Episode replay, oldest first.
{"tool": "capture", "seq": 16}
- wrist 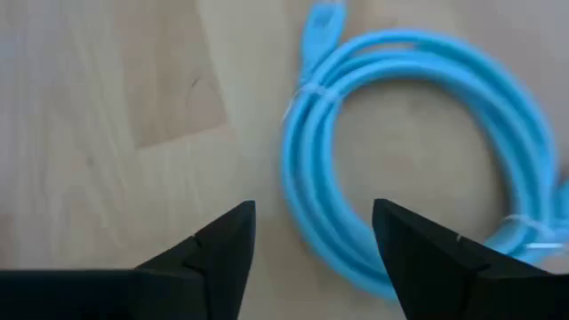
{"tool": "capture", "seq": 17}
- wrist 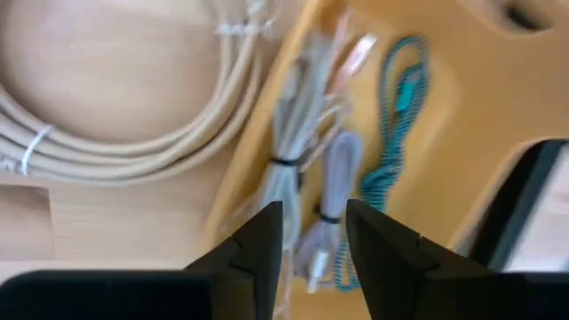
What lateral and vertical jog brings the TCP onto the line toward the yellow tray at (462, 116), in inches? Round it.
right by 4, up by 1

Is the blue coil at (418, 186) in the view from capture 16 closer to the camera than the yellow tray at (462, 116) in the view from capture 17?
Yes

